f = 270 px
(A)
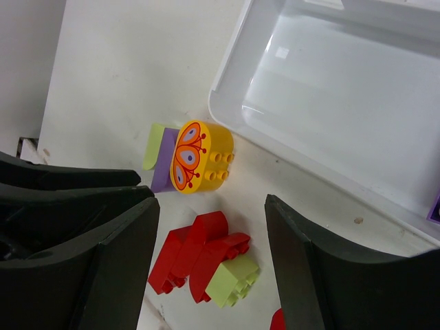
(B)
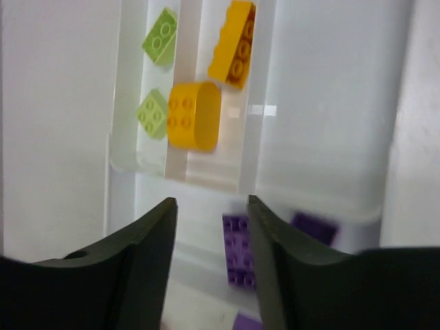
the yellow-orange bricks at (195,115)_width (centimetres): 4.7
